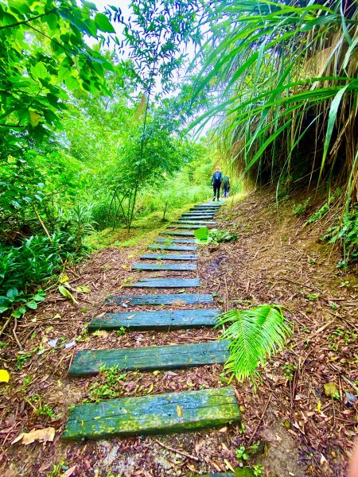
**Question:** The mossy wooden plank seen at x=153, y=414 — real length?
**Answer:** ~866 mm

**Question:** Could you tell me how long the fallen leaf seen at x=36, y=436 is in the real world?
**Answer:** ~206 mm

**Question:** farther from camera: the green fern frond seen at x=252, y=337 or the fallen leaf seen at x=36, y=436?
**Answer:** The green fern frond

